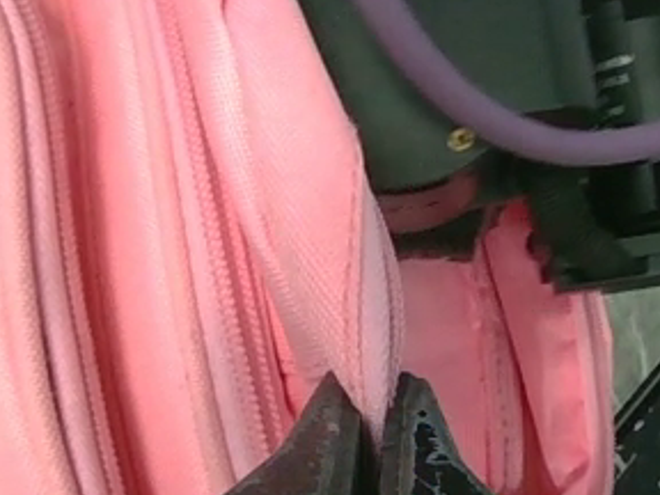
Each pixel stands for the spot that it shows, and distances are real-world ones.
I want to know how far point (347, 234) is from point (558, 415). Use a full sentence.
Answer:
Point (558, 415) lies at a distance from point (347, 234) of about 18.7 centimetres.
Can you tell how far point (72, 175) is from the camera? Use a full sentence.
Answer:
From where the picture was taken, point (72, 175) is about 19.8 centimetres away.
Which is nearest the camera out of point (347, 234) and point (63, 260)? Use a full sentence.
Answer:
Looking at point (347, 234) and point (63, 260), what sits nearer the lens is point (347, 234).
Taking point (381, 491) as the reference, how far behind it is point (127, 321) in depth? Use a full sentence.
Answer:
Compared with point (381, 491), point (127, 321) is farther from the lens by 9.2 centimetres.
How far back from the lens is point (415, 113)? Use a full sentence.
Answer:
Relative to the camera, point (415, 113) sits at a depth of 19.1 centimetres.
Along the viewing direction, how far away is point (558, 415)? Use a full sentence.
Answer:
From the look of it, point (558, 415) is 32.0 centimetres from the camera.
